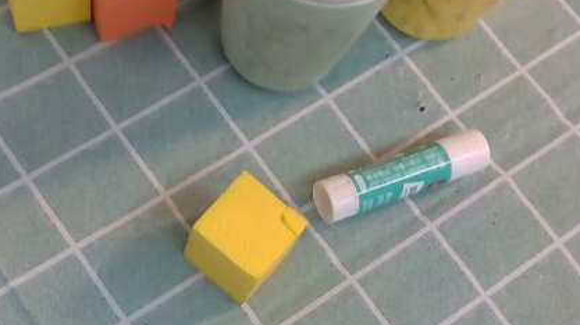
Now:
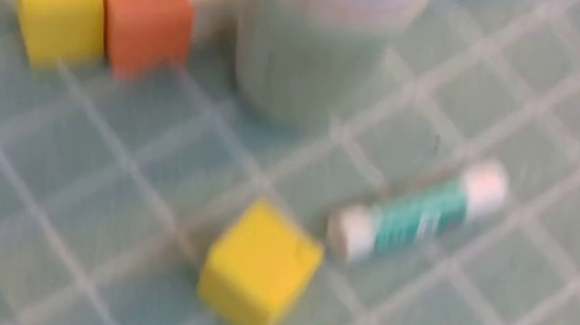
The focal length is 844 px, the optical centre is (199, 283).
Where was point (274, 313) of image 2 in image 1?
[260, 277]
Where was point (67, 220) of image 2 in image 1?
[56, 183]
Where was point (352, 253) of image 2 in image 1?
[337, 217]
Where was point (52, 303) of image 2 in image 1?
[42, 268]
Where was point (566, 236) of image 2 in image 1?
[549, 194]
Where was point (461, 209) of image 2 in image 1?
[445, 170]
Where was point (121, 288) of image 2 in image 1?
[110, 252]
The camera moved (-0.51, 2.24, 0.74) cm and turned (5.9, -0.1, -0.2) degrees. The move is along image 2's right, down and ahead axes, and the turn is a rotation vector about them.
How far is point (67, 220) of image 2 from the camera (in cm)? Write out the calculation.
Same point in image 1: (56, 183)
Lens distortion: small
With the camera's turn undone = (56, 183) rotated by (-5.9, 0.1, 0.2) degrees = (59, 270)
Shift in y = 270 - 220 = 50 px
Pixels from centre = 270 - 283 = -13 px
Depth = (focal length · move down - pixels from centre · move ahead) / shift = (844 · 2.24 - (-13) · 0.74) / 50 = (1890.56 - (-9.62)) / 50 = 1900.18 / 50 = 38.0 cm
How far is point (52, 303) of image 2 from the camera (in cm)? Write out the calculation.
Same point in image 1: (42, 268)
Lens distortion: small
With the camera's turn undone = (42, 268) rotated by (-5.9, 0.1, 0.2) degrees = (43, 355)
Shift in y = 355 - 303 = 52 px
Pixels from centre = 355 - 283 = 72 px
Depth = (focal length · move down - pixels from centre · move ahead) / shift = (844 · 2.24 - 72 · 0.74) / 52 = (1890.56 - 53.28) / 52 = 1837.28 / 52 = 35.3 cm
